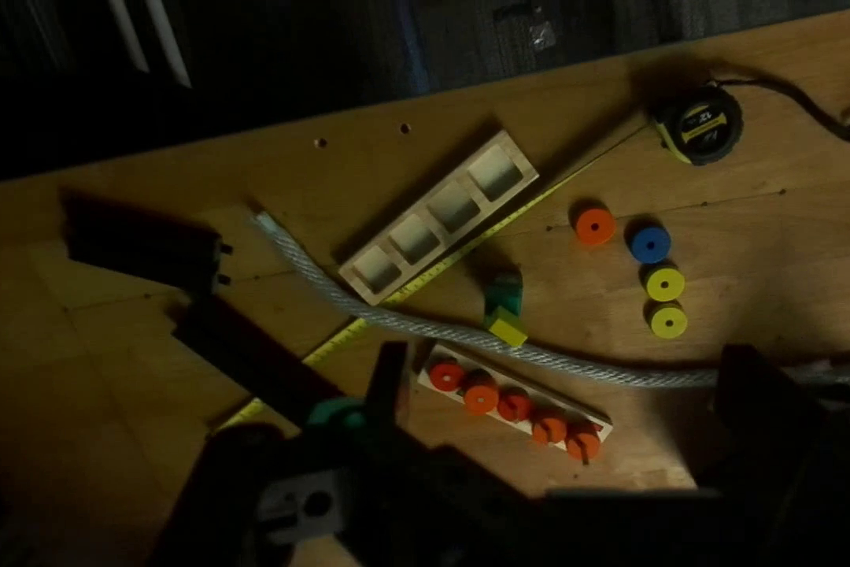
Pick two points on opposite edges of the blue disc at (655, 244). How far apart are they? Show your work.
Actual span ~ 3.7 cm
Endpoints: (630, 244), (670, 244)
Apparent span = 670 - 630 = 40 px
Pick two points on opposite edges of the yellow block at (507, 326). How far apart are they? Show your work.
Actual span ~ 4.0 cm
Endpoints: (489, 314), (526, 339)
Apparent span = sqrt((526 - 489)**2 + (339 - 314)**2) = 45 px
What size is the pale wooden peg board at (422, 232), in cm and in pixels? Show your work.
Actual span ~ 21.5 cm
Endpoints: (354, 288), (521, 152)
Apparent span = sqrt((521 - 354)**2 + (288 - 152)**2) = 215 px
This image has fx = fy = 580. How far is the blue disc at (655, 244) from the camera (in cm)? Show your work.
Distance = focal length * actual span / apparent span = 580 * 3.7 / 40 = 53.6 cm
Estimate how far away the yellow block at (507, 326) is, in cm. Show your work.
Distance = focal length * actual span / apparent span = 580 * 4.0 / 45 = 51.6 cm
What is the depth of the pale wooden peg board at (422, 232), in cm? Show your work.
Distance = focal length * actual span / apparent span = 580 * 21.5 / 215 = 58.0 cm
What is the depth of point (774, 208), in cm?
53.4
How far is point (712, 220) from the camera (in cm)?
54.3
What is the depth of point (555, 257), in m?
0.57
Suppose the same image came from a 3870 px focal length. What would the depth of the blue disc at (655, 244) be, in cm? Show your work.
Distance = focal length * actual span / apparent span = 3870 * 3.7 / 40 = 358.0 cm
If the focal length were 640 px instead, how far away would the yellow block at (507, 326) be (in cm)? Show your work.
Distance = focal length * actual span / apparent span = 640 * 4.0 / 45 = 56.9 cm
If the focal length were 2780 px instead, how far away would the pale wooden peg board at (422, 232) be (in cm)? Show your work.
Distance = focal length * actual span / apparent span = 2780 * 21.5 / 215 = 278.0 cm
